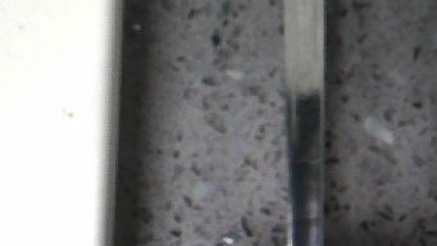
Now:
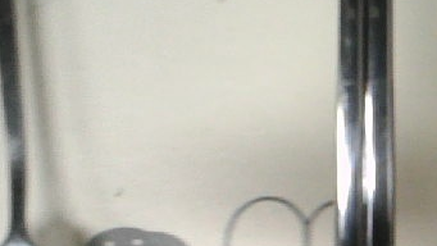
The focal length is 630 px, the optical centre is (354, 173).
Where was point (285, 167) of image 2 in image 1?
out of view
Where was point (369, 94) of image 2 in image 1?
out of view
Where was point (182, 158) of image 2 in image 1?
out of view
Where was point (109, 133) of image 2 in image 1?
out of view
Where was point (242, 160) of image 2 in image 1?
out of view
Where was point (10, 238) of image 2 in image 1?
out of view
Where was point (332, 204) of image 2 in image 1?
out of view
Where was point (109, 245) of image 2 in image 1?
out of view
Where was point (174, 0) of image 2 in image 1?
out of view
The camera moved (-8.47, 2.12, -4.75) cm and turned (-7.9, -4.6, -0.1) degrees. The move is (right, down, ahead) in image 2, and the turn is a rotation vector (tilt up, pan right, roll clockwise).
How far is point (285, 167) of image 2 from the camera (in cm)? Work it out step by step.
Match in image 1: out of view, so can't triangulate
Estimated depth ≈ 18.4 cm
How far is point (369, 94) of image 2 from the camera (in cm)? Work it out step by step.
Match in image 1: out of view, so can't triangulate
Estimated depth ≈ 11.2 cm
